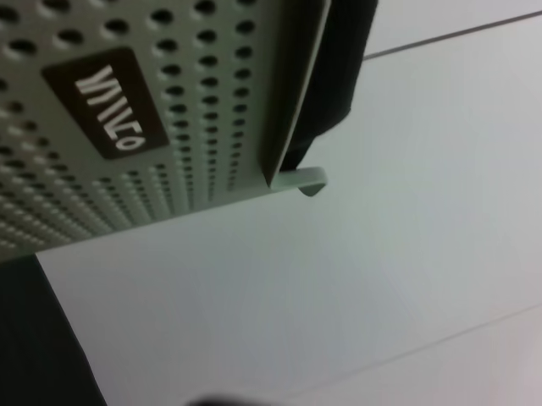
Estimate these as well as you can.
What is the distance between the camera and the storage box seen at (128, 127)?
Depth: 15.8 cm.
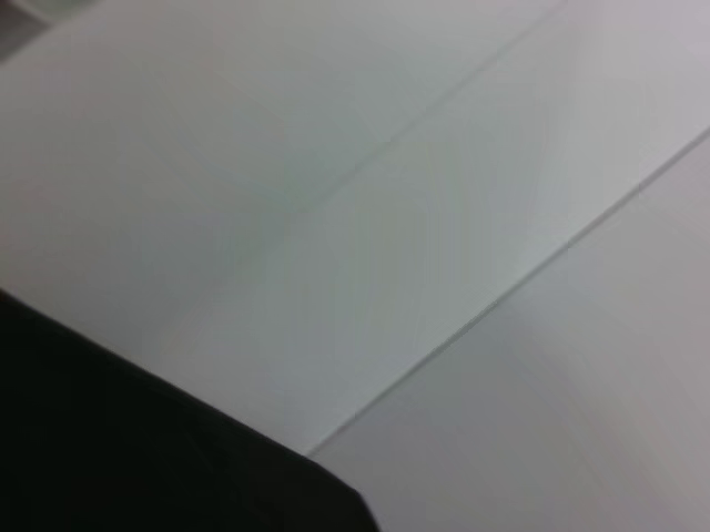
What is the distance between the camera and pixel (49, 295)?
Depth: 47.9 cm.
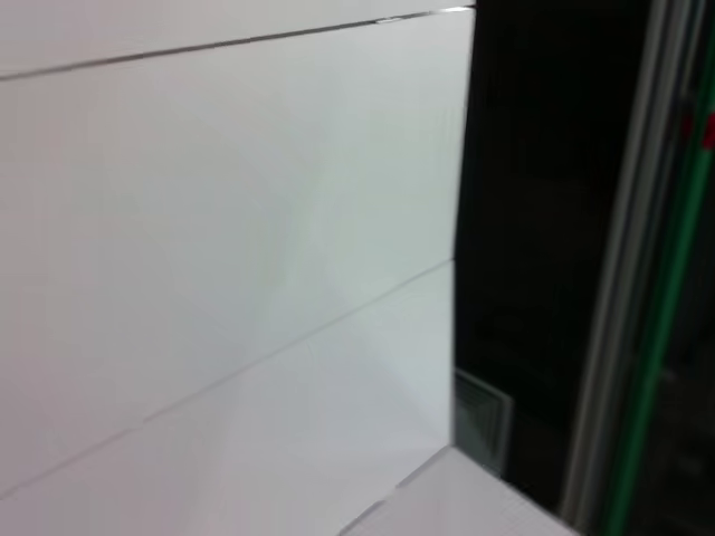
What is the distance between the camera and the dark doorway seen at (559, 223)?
Depth: 268.7 cm.
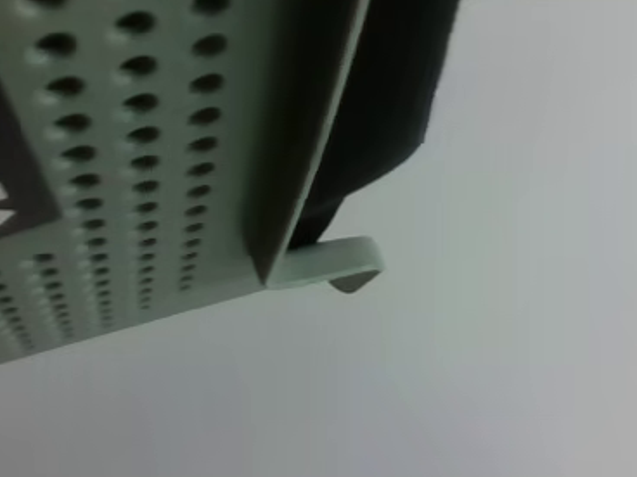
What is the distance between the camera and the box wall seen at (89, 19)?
Depth: 12.6 cm.
